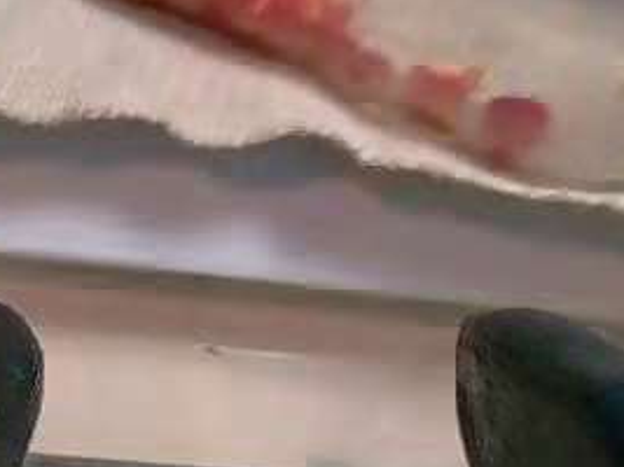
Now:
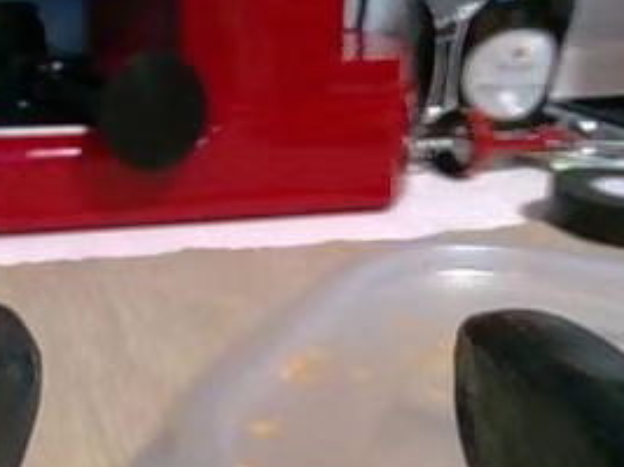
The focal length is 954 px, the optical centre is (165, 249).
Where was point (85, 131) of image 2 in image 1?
out of view
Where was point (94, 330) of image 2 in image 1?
out of view
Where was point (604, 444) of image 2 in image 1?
on the gripper
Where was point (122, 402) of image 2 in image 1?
out of view
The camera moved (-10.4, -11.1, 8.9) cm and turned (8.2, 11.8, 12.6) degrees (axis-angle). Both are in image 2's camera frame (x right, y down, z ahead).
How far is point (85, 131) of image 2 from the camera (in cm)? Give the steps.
Same point in image 1: out of view, so can't triangulate
Estimated depth ≈ 41.7 cm
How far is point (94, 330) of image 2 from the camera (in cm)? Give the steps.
Same point in image 1: out of view, so can't triangulate
Estimated depth ≈ 31.9 cm
